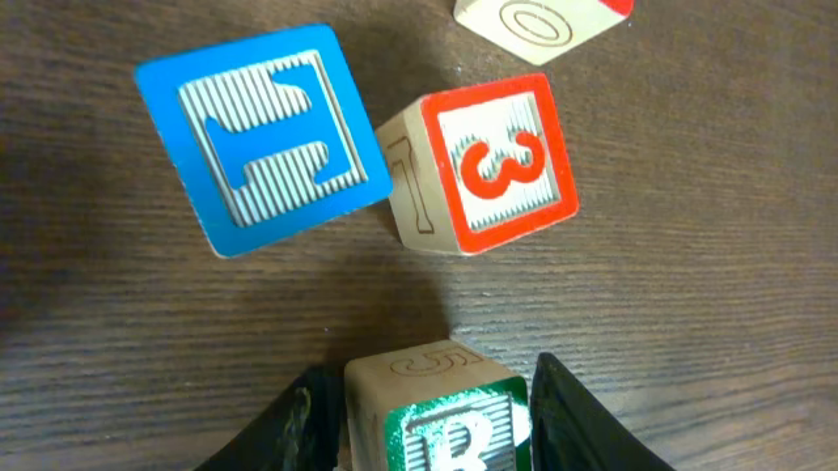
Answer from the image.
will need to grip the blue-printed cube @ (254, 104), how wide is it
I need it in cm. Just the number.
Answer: 3.0
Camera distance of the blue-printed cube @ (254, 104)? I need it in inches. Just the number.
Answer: 2.6
